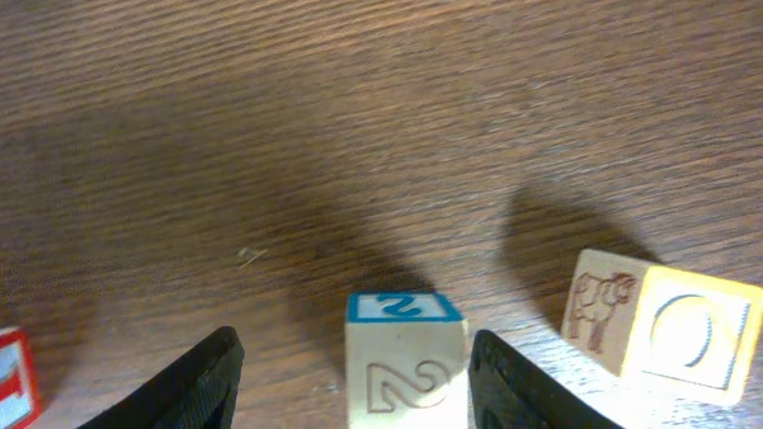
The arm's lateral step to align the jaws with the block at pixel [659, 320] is 7.6 centimetres to the right.
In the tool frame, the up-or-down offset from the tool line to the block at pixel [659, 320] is 0.2 centimetres up.
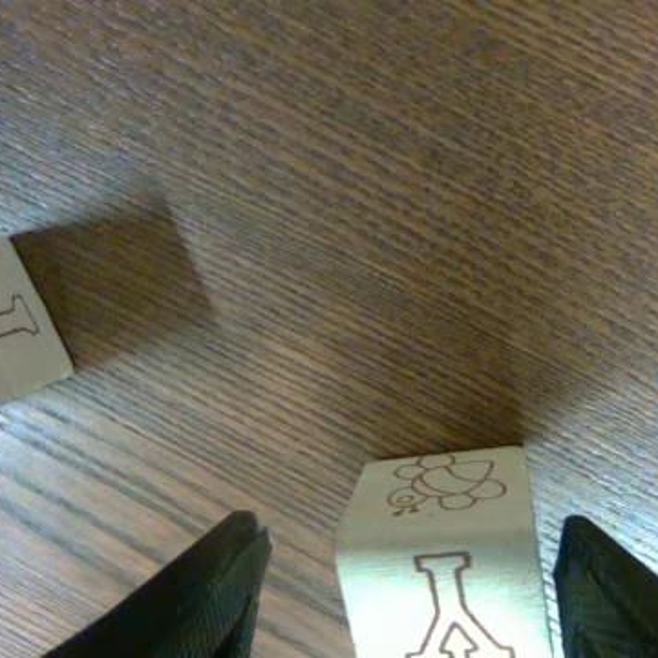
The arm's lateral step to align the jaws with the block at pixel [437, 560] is 0.5 centimetres to the right.
